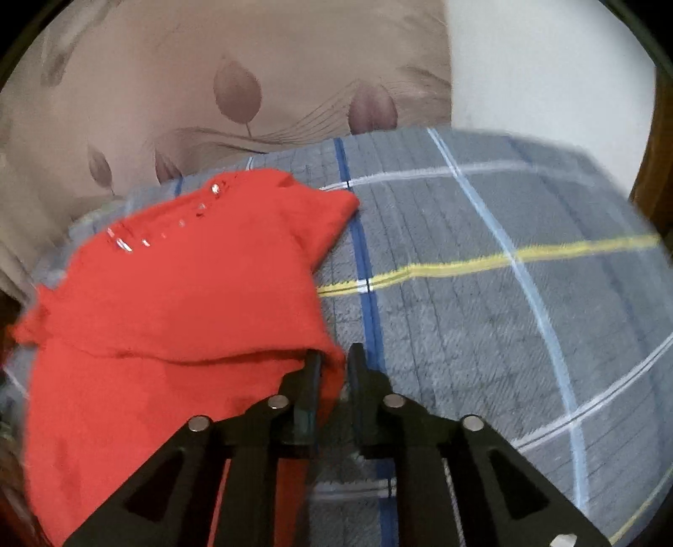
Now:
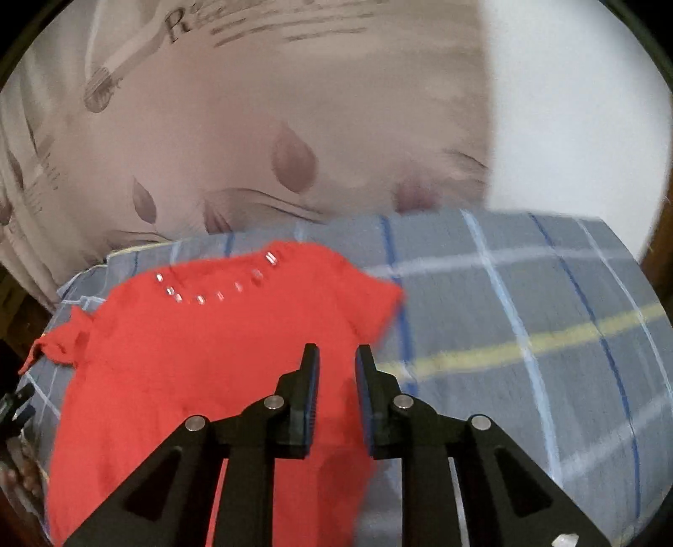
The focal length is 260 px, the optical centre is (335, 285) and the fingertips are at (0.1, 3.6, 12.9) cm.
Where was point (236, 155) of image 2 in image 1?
[180, 97]
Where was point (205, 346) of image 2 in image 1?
[157, 292]
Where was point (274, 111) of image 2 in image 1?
[214, 43]
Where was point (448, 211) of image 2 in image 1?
[408, 127]
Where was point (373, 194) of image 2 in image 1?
[325, 119]
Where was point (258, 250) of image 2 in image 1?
[204, 185]
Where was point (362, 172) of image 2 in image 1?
[312, 96]
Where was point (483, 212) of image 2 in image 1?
[448, 130]
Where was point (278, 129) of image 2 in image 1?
[219, 61]
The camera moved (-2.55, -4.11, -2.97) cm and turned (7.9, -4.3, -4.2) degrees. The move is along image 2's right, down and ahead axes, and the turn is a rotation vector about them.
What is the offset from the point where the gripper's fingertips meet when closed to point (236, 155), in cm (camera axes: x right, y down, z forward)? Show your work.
In image 1: (180, 97)
Lens distortion: too large to triangulate
Estimated depth ≈ 26.2 cm
Right of the camera ≈ -11.7 cm
Down from the camera ≈ -15.3 cm
From the fingertips = (right, down, depth) − fingertips = (-11.7, -15.3, 26.2) − (0.1, 3.6, 12.9) = (-11.8, -18.9, 13.3) cm
Would the fingertips close on that exact spot? no
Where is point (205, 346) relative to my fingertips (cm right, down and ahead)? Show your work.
In image 1: (157, 292)
Lens distortion: too large to triangulate
Estimated depth ≈ 21.2 cm
Right of the camera ≈ -12.0 cm
Down from the camera ≈ 5.6 cm
From the fingertips = (right, down, depth) − fingertips = (-12.0, 5.6, 21.2) − (0.1, 3.6, 12.9) = (-12.1, 2.0, 8.3) cm
Would the fingertips close on that exact spot? no
